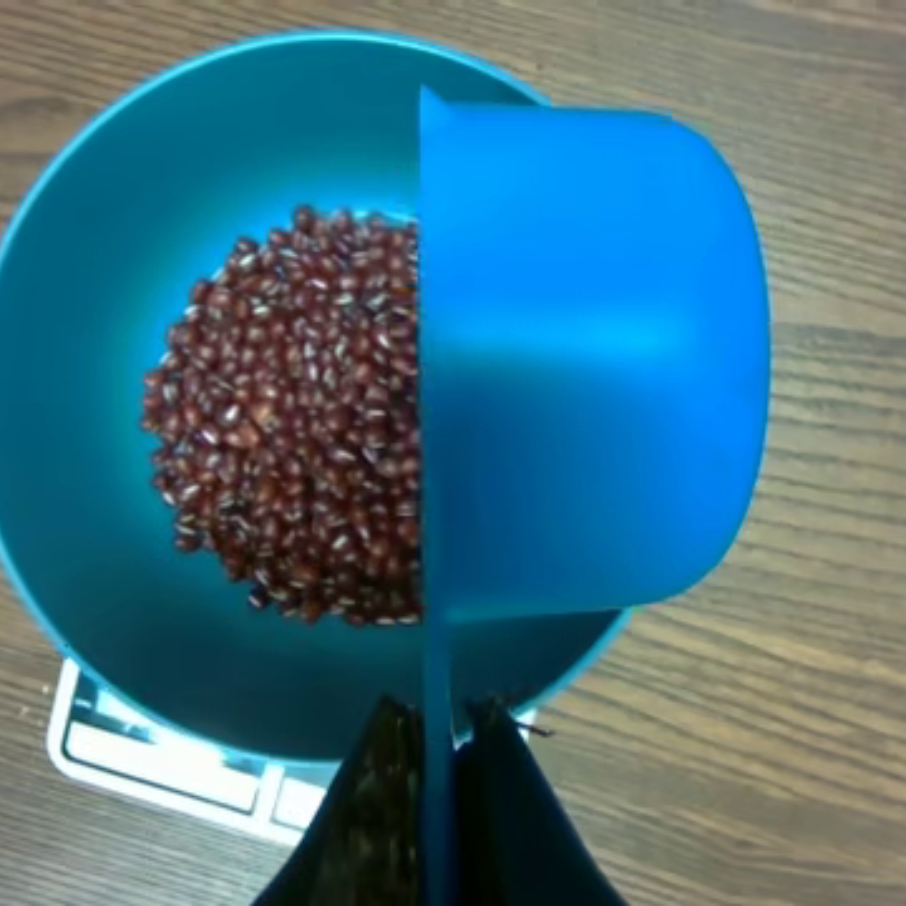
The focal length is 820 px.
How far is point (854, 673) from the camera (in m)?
0.285
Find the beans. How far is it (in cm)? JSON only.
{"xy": [283, 431], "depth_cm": 23.0}
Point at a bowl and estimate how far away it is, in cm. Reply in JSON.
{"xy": [66, 353], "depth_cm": 21.3}
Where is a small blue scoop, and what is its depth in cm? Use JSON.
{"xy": [585, 353], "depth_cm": 9.3}
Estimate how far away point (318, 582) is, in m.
0.233
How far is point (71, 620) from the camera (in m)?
0.190
